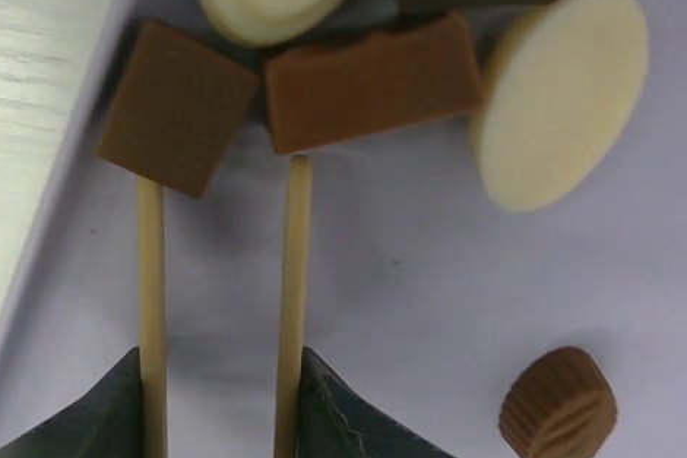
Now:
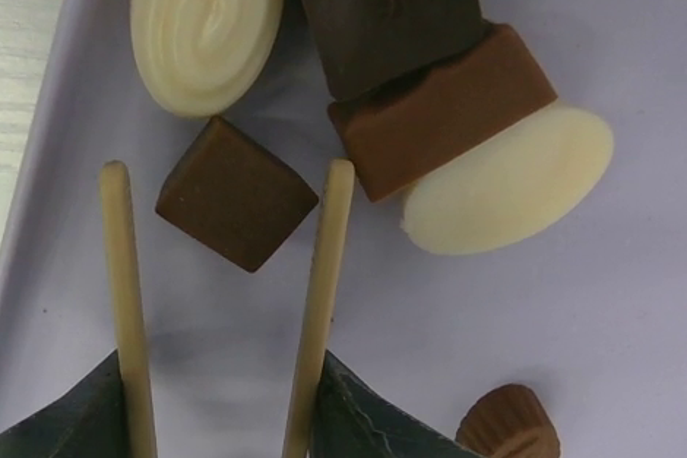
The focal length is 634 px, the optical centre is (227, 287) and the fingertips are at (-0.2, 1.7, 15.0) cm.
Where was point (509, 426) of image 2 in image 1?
[569, 388]
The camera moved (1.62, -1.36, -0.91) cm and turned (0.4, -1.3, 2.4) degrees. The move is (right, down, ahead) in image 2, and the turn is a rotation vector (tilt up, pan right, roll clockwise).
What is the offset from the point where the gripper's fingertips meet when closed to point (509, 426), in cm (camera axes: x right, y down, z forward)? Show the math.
Match in image 1: (569, 388)
Lens distortion: small
Without the rotation = (569, 388) rotated by (-0.4, 1.3, -2.4) degrees = (592, 379)
Parallax in x = 592 - 509 = 83 px
Pixels from centre = 592 - 227 = 365 px
Depth = (focal length × move right - pixels from centre × move ahead) / parallax = (634 × 1.62 - 365 × (-0.91)) / 83 = (1027.08 - (-332.15)) / 83 = 1359.23 / 83 = 16.4 cm
Right of the camera = (x - centre x) × depth / focal length = (509 - 227) × 16.4 / 634 = 7.3 cm
Down from the camera = (y - centre y) × depth / focal length = (426 - 287) × 16.4 / 634 = 3.6 cm
Offset = (right, down, depth) - fingertips = (7.3, 3.6, 16.4) - (-0.2, 1.7, 15.0) = (7.5, 1.9, 1.4) cm
Would the fingertips close on that exact spot? no
